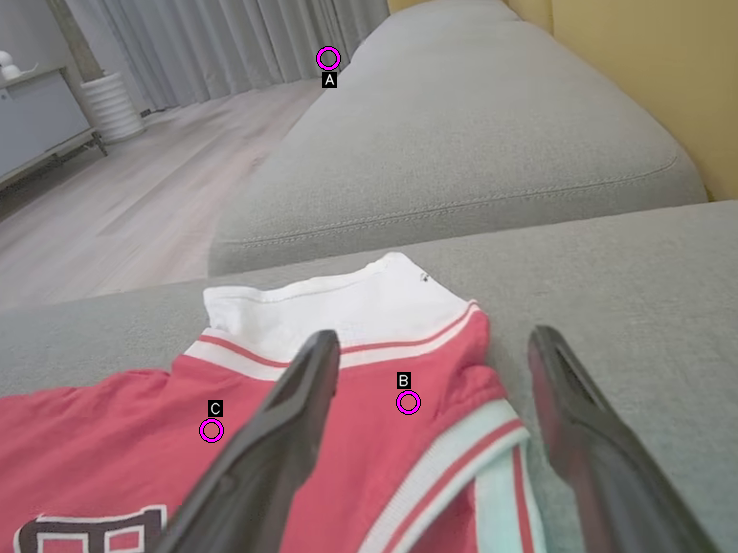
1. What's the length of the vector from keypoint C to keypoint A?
11.9 ft
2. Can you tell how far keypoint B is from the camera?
0.6 ft
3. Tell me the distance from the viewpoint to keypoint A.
11.3 ft
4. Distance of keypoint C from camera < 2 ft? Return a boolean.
true
